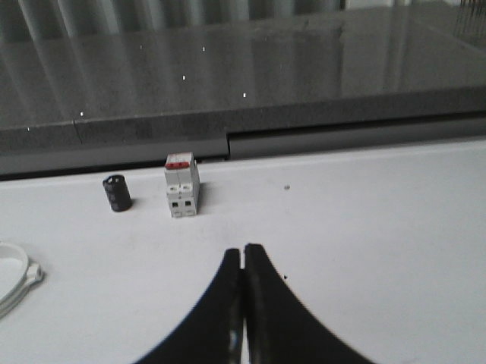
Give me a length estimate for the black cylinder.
5 centimeters
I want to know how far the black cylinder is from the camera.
52 centimeters
